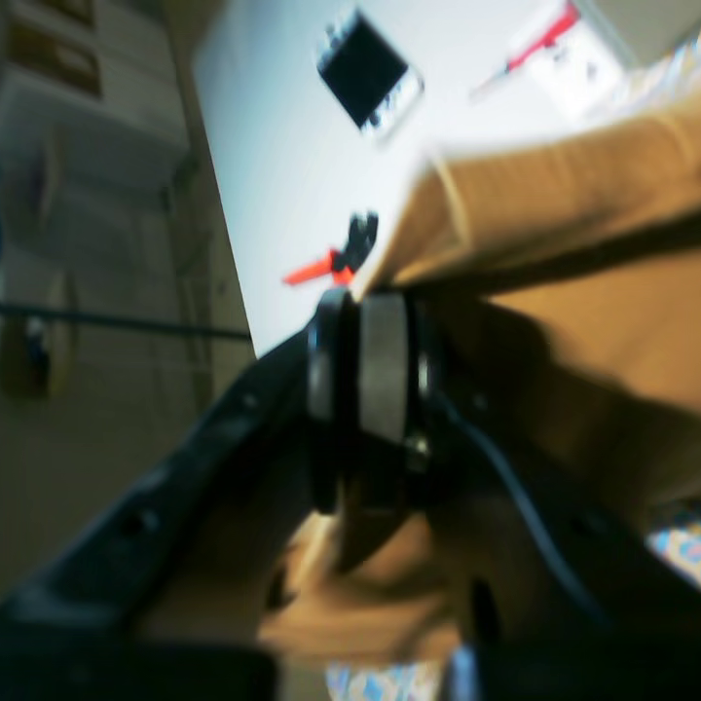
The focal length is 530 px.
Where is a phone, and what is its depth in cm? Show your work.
Location: (374, 81)
Opposite edges: (337, 99), (393, 49)
Size in pixels = sqrt((393 - 337)**2 + (99 - 49)**2) = 75 px
Physical size ~ 11.7 cm
Distance = focal length * physical size / size in pixels = 530 * 11.7 / 75 = 82.7 cm
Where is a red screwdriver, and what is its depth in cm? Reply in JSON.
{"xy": [521, 59], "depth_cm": 58.6}
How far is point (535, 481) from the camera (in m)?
0.07
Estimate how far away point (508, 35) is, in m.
0.60
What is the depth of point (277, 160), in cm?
98.8
